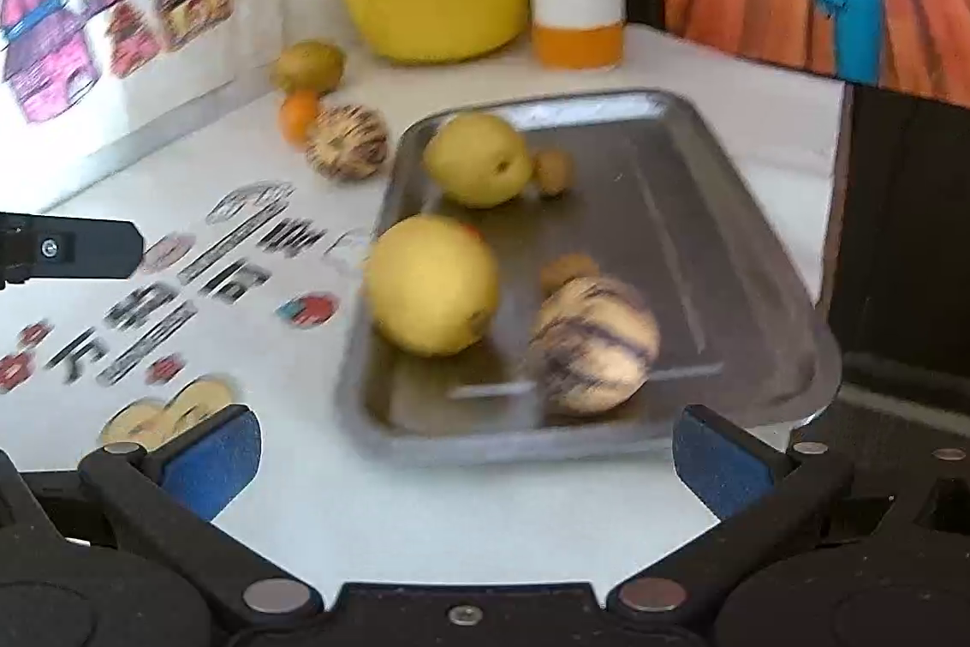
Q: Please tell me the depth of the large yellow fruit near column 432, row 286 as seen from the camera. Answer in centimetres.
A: 24.9 centimetres
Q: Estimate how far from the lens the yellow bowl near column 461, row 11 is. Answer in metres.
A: 0.518 metres
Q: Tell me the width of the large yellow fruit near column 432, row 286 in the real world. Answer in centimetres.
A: 5.7 centimetres
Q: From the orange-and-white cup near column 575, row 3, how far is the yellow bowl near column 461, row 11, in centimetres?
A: 9.9 centimetres
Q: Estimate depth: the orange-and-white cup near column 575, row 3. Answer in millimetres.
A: 483 millimetres
